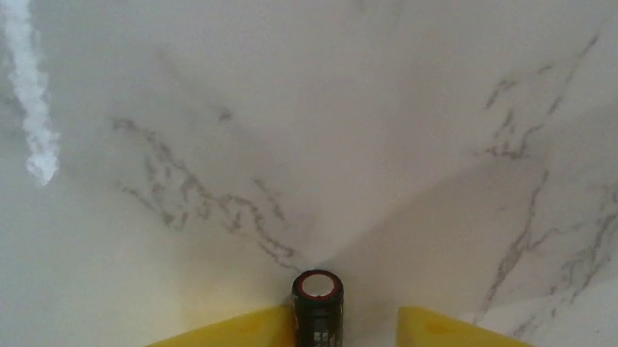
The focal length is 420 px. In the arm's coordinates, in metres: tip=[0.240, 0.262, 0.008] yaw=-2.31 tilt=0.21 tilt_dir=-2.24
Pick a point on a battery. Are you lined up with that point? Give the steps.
Battery: at (316, 288)
Going straight down, the gripper lands at: (342, 324)
Error right in the image ≈ -0.006 m
Error up in the image ≈ 0.015 m
Image right, in the arm's axes = (cos(yaw), sin(yaw)) = (cos(-2.31), sin(-2.31)) = (-0.674, -0.739)
Image up, in the arm's axes = (-sin(yaw), cos(yaw)) = (0.739, -0.674)
Move = error right · image right + error up · image up = -0.006 · (-0.674, -0.739) + 0.015 · (0.739, -0.674) = (0.015, -0.006) m
Target = tip + move = (0.240, 0.262) + (0.015, -0.006) = (0.255, 0.256) m
Distance to move = √(0.015² + (-0.006)²) = 0.016 m
Lined up (within 0.02 m)? 0.016 < 0.02, so yes
